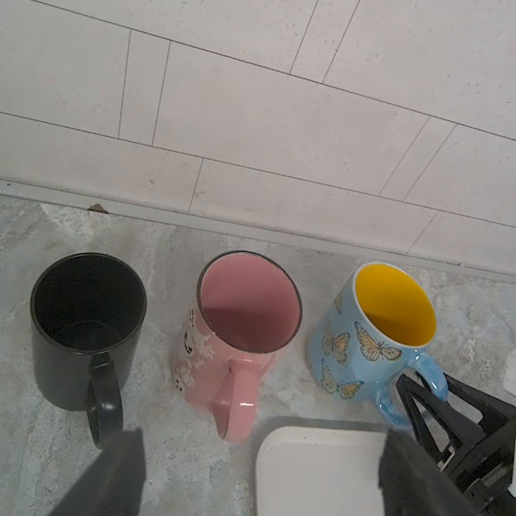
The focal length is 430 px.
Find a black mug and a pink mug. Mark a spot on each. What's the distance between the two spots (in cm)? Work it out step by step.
Black mug: pixel (87, 301), depth ≈ 36.6 cm
Pink mug: pixel (245, 314), depth ≈ 39.1 cm
Offset across the image ≈ 13.4 cm
Depth offset = 39.1 - 36.6 = 2.5 cm
Distance = √(offset across the image² + depth offset²) = √(13.4² + 2.5²) = 13.6 cm
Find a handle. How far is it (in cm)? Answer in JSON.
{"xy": [232, 405], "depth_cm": 29.1}
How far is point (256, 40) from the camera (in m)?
0.420
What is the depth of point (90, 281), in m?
0.354
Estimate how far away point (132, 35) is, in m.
0.407
